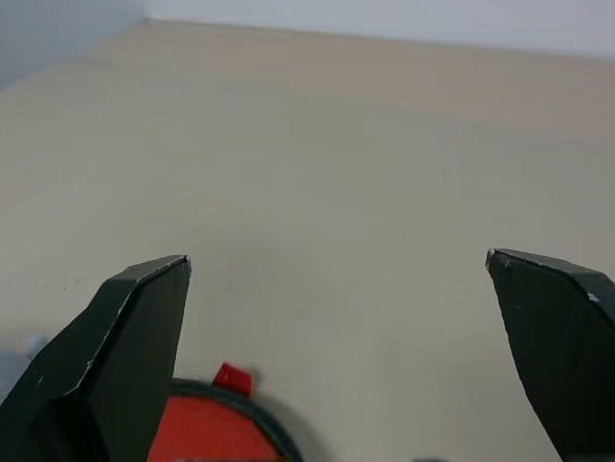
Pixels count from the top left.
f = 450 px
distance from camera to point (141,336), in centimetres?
7.2 centimetres

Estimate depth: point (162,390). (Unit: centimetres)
8.3 centimetres

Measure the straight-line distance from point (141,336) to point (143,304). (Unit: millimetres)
5 millimetres

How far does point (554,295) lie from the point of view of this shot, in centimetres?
8.1 centimetres

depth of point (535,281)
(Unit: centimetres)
8.7 centimetres

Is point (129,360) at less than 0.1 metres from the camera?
yes

